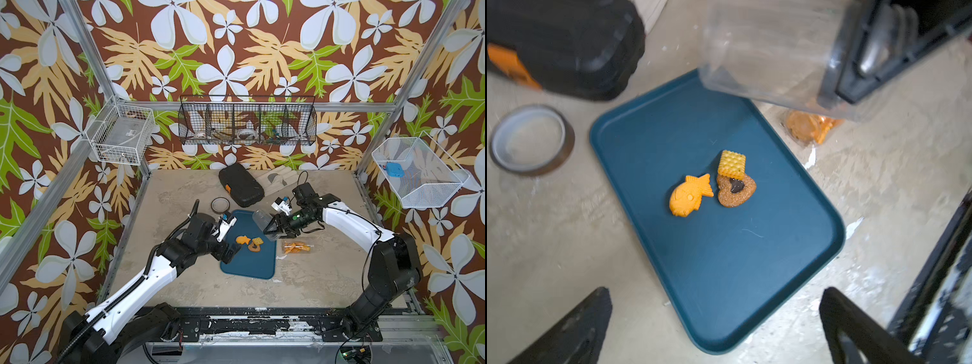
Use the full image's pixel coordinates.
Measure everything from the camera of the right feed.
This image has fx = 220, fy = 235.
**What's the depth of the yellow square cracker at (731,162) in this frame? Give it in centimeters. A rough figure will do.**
Around 27 cm

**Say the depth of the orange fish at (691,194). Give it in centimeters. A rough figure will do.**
Around 26 cm

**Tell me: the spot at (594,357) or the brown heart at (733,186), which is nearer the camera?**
The spot at (594,357)

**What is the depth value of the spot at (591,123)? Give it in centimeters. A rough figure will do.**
Around 29 cm

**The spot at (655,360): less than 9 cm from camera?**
No

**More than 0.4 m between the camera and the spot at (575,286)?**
No

